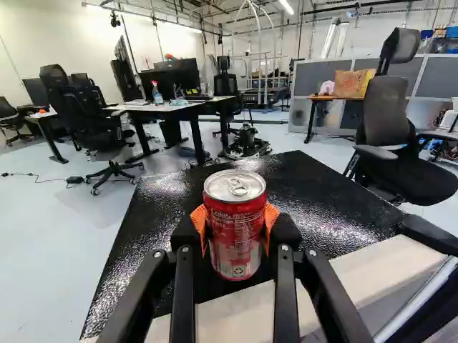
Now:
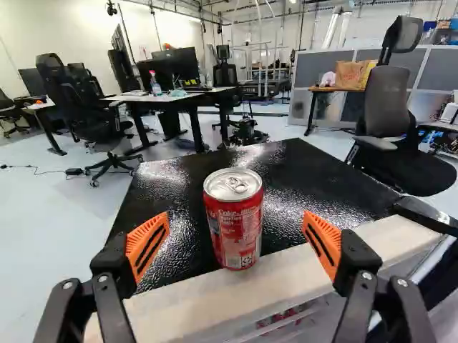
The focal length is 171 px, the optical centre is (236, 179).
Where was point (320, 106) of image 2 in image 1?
[319, 114]
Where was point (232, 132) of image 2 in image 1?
[232, 140]
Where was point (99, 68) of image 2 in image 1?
[102, 77]
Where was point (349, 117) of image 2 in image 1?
[348, 125]
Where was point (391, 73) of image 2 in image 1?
[389, 83]
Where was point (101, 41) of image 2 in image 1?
[104, 52]
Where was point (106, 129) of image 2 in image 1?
[107, 138]
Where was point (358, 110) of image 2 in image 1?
[358, 118]
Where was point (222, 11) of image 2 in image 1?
[223, 23]
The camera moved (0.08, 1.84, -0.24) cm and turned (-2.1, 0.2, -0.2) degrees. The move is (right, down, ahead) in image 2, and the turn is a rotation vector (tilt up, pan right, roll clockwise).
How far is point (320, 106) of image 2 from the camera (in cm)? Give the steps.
In image 1: (319, 114)
Lens distortion: small
Corrected for the turn = (319, 114) rotated by (2.1, -0.2, 0.2) degrees = (320, 107)
Shift in y = 107 - 106 = 1 px, too small to triangulate
Depth ≈ 307.7 cm
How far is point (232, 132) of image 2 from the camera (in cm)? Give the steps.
In image 1: (232, 140)
Lens distortion: small
Corrected for the turn = (232, 140) rotated by (2.1, -0.2, 0.2) degrees = (232, 133)
Shift in y = 133 - 132 = 1 px, too small to triangulate
Depth ≈ 277.7 cm
